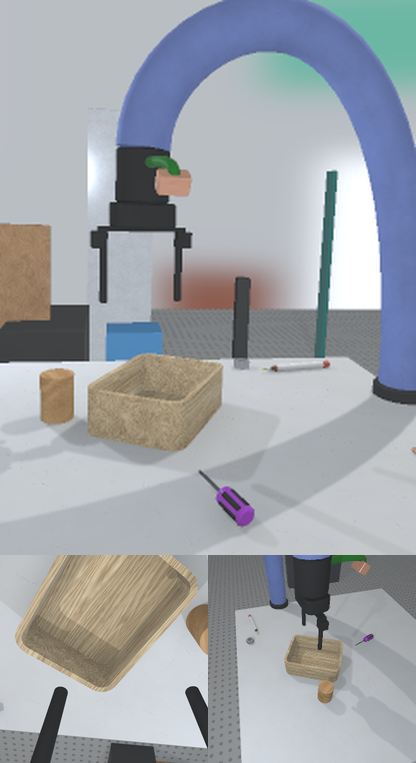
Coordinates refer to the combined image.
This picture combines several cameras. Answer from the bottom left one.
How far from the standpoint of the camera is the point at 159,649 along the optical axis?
34.7 centimetres

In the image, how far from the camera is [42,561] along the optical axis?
0.956 ft

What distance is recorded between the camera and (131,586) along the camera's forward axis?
299 millimetres

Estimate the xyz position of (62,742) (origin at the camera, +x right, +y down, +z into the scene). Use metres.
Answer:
(-0.281, 0.567, 1.625)

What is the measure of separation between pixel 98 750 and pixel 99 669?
1.449 metres

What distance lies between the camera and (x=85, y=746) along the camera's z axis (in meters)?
1.638

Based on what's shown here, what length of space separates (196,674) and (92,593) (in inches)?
8.00

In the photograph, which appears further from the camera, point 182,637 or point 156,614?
point 182,637

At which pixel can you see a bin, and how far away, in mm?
[103, 613], 319 mm

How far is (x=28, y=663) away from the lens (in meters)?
0.367

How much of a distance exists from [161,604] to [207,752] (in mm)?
1659

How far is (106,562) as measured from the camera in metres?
0.286

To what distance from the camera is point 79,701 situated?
40.3cm

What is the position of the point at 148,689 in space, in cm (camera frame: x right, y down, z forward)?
(7.3, 5.0, 38.5)

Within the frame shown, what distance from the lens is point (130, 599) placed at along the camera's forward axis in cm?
30.8

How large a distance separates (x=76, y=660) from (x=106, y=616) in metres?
0.073

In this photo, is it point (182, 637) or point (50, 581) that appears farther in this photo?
point (182, 637)
